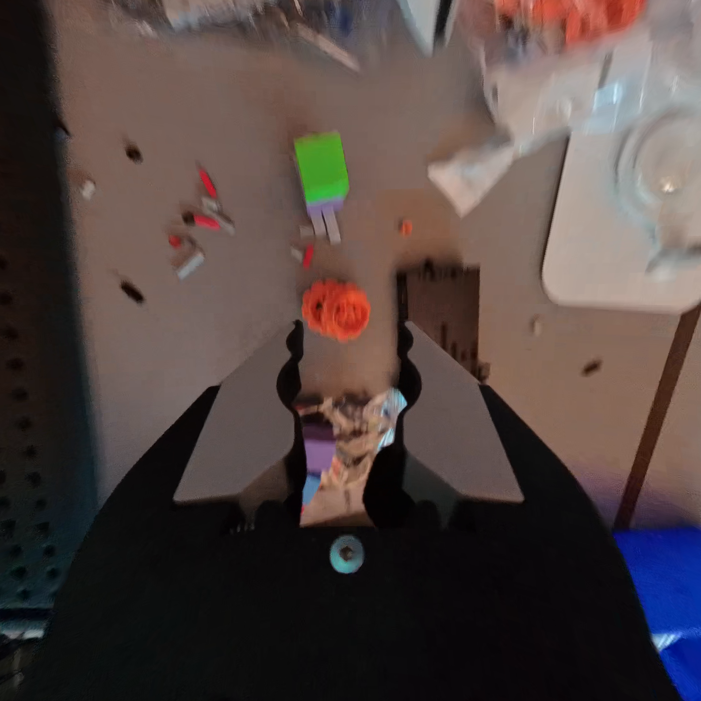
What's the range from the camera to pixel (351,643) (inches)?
I'd say 1.6 inches.
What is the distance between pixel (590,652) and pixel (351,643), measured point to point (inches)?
Somewhere around 1.3 inches.
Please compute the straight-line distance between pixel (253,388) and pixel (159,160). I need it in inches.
Close to 7.9 inches.
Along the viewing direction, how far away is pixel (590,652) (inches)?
1.6 inches.
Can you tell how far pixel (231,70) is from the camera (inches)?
I'd estimate 7.5 inches.
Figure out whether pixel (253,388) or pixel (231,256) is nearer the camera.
That's pixel (253,388).
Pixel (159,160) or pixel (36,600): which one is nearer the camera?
Pixel (159,160) is closest.
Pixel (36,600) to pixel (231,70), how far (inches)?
16.5 inches
